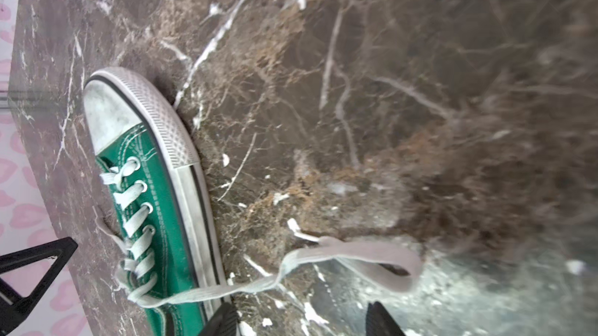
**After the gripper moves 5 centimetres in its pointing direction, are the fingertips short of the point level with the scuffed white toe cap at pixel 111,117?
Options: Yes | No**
Yes

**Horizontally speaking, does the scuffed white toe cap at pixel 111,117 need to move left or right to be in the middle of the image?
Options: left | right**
right

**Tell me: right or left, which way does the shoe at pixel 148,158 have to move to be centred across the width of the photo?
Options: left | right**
right

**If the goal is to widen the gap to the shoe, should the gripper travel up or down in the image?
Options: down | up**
down

